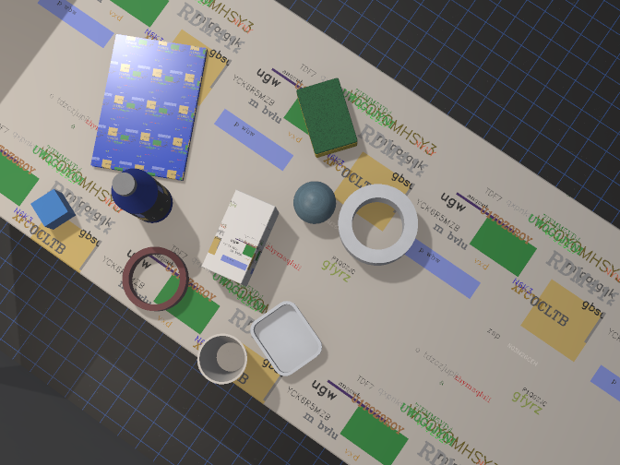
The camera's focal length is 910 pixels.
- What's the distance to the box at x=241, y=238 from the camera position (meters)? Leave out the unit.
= 1.29
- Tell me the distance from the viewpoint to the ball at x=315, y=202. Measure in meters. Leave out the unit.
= 1.30
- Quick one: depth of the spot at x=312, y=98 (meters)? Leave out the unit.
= 1.35
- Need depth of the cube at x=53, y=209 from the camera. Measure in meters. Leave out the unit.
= 1.34
